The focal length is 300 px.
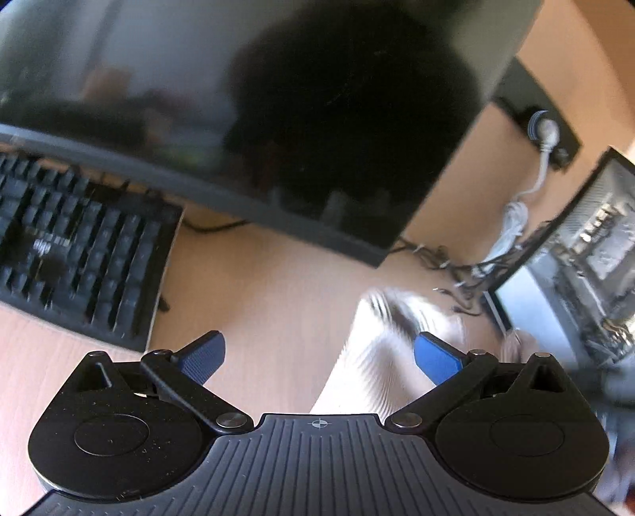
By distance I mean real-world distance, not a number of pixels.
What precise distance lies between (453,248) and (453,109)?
399 millimetres

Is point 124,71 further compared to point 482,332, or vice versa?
point 482,332

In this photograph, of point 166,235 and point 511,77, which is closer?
point 166,235

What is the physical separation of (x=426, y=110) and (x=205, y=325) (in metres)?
0.246

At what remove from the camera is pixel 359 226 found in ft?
0.792

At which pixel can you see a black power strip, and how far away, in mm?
(523, 89), 312 mm

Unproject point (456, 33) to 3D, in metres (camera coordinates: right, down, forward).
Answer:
(0.099, -0.159, 0.147)

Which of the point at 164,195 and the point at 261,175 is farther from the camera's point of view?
the point at 164,195

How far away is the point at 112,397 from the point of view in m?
0.057

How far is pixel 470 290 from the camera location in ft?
1.699

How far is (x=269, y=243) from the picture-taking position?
1.176 ft

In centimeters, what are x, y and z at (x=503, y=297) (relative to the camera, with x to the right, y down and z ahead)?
(36.7, 7.7, 49.6)

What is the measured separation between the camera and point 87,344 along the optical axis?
0.171 metres

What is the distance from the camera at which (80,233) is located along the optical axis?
18.2 centimetres

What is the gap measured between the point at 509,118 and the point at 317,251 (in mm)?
376

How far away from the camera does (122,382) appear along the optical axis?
0.217 ft

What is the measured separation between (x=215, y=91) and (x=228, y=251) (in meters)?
0.185

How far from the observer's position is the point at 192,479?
39mm
